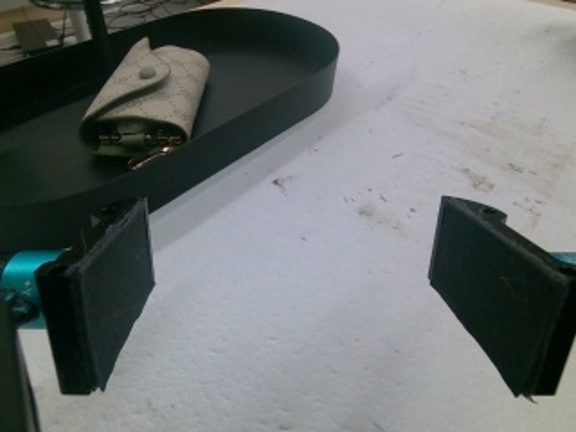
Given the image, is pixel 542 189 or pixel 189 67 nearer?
pixel 542 189

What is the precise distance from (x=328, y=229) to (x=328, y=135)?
86 mm

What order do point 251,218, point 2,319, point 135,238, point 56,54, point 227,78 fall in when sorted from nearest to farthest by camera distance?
point 2,319
point 135,238
point 251,218
point 56,54
point 227,78

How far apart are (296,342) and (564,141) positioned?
0.242 meters

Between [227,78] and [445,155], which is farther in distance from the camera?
[227,78]

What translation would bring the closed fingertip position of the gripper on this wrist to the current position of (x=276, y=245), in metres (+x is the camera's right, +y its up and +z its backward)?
(-0.006, -0.007, -0.073)

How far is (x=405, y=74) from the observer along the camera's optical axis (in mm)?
337

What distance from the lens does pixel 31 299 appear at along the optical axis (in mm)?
72

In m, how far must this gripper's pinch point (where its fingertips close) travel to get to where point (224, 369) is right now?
0.062

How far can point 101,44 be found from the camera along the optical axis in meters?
0.273

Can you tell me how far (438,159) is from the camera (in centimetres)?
24.9

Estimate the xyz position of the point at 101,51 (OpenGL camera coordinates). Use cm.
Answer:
(-13.7, 12.1, -27.6)

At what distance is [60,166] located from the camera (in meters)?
0.217

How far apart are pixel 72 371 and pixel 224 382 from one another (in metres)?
0.079

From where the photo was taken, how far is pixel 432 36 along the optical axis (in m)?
0.409

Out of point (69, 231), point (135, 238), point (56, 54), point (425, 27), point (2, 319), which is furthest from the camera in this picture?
point (425, 27)

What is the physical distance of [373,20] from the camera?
437 mm

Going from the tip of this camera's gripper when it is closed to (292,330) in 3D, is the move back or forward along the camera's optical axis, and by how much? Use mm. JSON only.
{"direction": "forward", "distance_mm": 42}

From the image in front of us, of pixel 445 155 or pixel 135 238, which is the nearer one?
pixel 135 238

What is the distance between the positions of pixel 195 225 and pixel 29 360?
89 mm

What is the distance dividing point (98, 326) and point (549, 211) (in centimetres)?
23.3

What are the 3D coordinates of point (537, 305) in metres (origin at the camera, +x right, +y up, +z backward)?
(0.045, -0.016, -0.074)

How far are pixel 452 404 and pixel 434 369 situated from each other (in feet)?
0.041

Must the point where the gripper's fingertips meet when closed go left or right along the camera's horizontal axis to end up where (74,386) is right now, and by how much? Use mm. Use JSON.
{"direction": "left", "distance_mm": 40}

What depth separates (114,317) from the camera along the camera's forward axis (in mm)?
78

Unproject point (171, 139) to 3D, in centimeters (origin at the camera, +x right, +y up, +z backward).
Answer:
(-6.8, 4.5, -22.4)

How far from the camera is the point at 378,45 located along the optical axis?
38.3 centimetres
